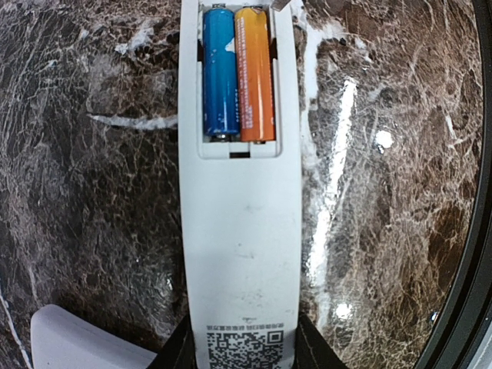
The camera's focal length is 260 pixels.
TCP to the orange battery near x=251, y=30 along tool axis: 2 cm
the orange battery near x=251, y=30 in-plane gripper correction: 0 cm right; 10 cm up
